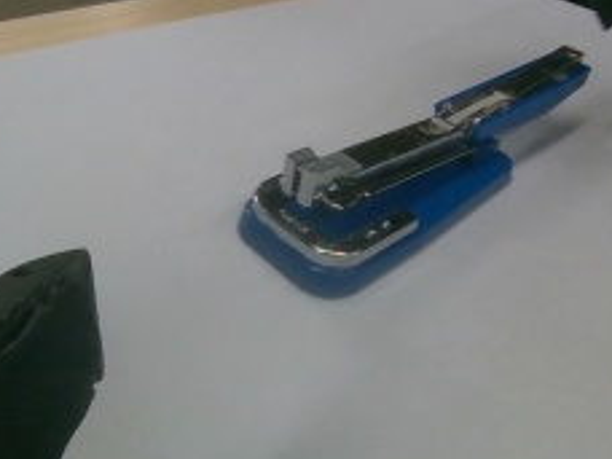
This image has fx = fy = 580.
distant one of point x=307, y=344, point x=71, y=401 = Point x=307, y=344.
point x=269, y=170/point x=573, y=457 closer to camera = Point x=573, y=457.
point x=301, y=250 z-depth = 208mm.
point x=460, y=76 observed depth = 371mm.
